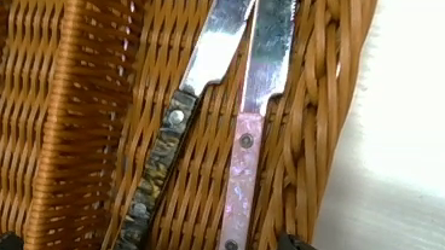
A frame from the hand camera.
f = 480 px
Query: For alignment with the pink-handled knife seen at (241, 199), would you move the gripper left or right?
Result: right
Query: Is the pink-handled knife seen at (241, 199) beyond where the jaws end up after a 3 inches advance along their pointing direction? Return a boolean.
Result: False
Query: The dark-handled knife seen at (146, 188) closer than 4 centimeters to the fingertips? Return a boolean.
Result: False
